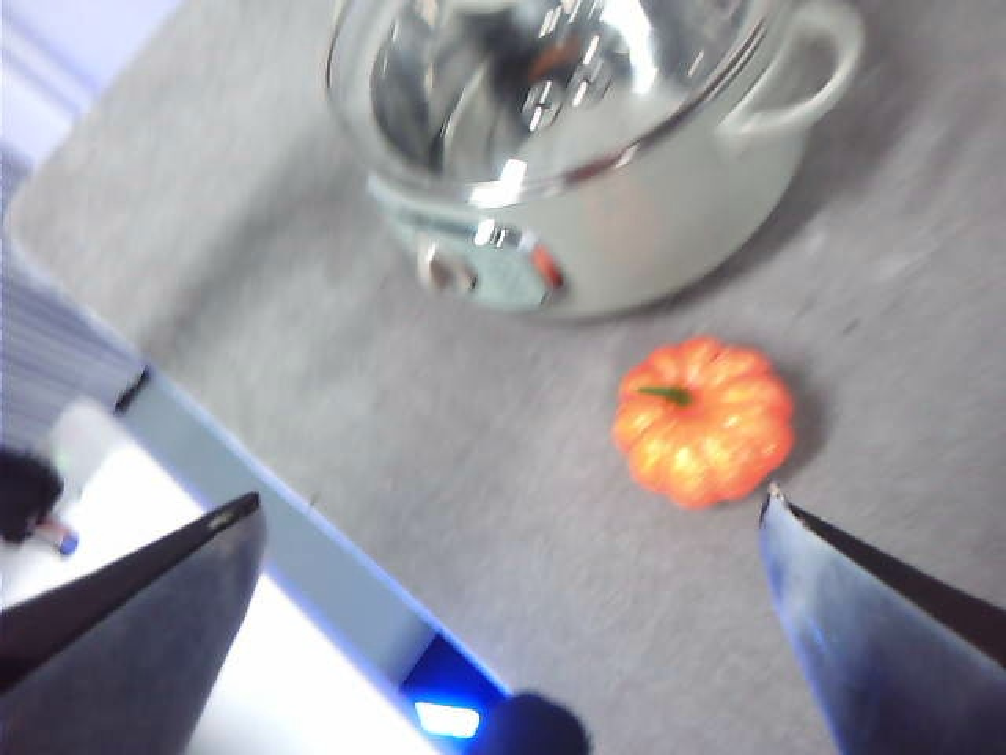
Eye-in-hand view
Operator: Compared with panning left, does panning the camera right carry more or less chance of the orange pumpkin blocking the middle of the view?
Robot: more
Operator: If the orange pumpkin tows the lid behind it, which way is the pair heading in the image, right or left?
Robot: right
